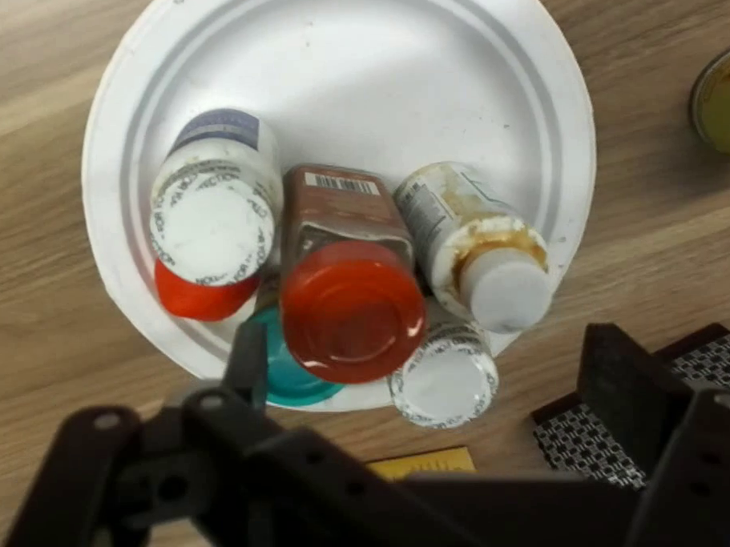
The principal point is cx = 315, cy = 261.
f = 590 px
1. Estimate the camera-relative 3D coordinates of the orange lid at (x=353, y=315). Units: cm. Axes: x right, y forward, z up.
[1.1, 17.5, -1.6]
